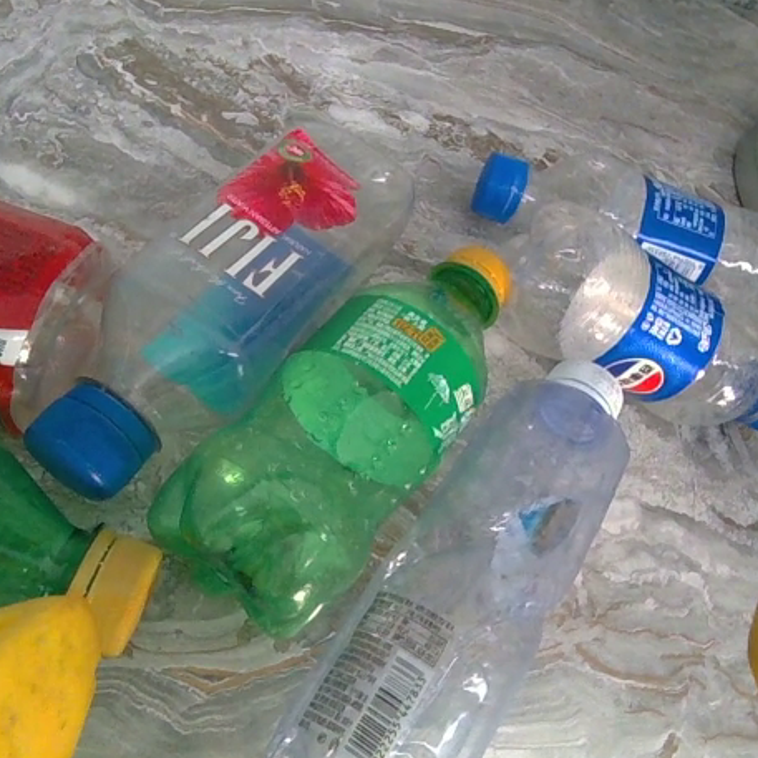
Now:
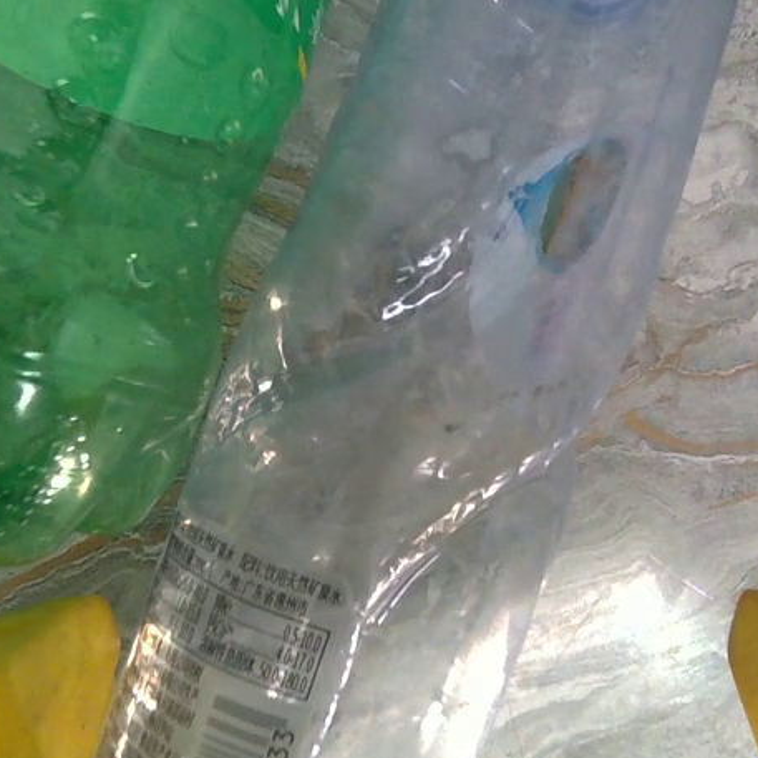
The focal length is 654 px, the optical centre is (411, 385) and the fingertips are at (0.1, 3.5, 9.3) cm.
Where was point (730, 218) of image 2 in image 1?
[631, 545]
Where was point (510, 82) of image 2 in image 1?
[540, 462]
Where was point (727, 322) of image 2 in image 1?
[631, 601]
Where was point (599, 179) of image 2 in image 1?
[565, 513]
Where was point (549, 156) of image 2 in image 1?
[546, 500]
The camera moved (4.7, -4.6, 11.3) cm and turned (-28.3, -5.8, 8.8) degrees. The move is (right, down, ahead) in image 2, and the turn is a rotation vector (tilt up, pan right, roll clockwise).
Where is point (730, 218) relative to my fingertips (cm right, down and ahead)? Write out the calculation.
Match in image 1: (631, 545)
Lens distortion: too large to triangulate
Estimated depth: about 14.8 cm
Right of the camera = (x - centre x) * depth / focal length = (730 - 411) * 14.8 / 654 = 7.2 cm
Down from the camera = (y - centre y) * depth / focal length = (218 - 385) * 14.8 / 654 = -3.8 cm
From the fingertips = (right, down, depth) - fingertips = (7.2, -3.8, 14.8) - (0.1, 3.5, 9.3) = (7.1, -7.3, 5.5) cm
Between the fingers? no
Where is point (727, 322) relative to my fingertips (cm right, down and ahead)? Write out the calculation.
Match in image 1: (631, 601)
Lens distortion: small
Corrected for the turn = (631, 601) rotated by (28.3, 5.8, -8.8) degrees = (708, 230)
Parallax in y = 230 - 322 = -92 px
Pixels from centre = 230 - 385 = -155 px
Depth = (focal length * move down - pixels from centre * move ahead) / parallax = (654 * (-4.6) - (-155) * 11.3) / (-92) = (-3008.4 - (-1751.5)) / (-92) = -1256.9 / (-92) = 13.7 cm
Right of the camera = (x - centre x) * depth / focal length = (727 - 411) * 13.7 / 654 = 6.6 cm
Down from the camera = (y - centre y) * depth / focal length = (322 - 385) * 13.7 / 654 = -1.3 cm
From the fingertips = (right, down, depth) - fingertips = (6.6, -1.3, 13.7) - (0.1, 3.5, 9.3) = (6.5, -4.8, 4.4) cm
Between the fingers? no
